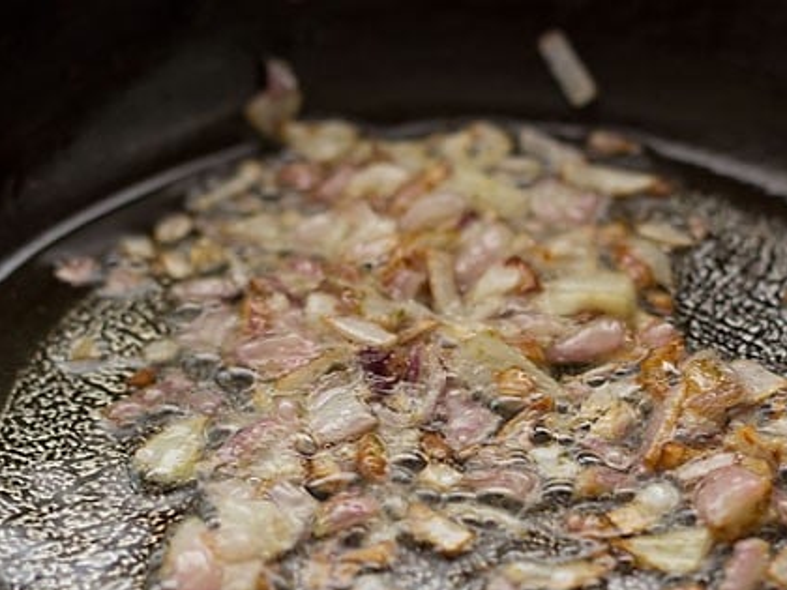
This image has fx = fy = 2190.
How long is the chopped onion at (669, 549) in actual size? about 14 mm
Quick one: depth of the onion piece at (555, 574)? about 320 mm
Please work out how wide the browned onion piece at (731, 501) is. about 10 mm
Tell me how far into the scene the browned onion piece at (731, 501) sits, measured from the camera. about 323 mm
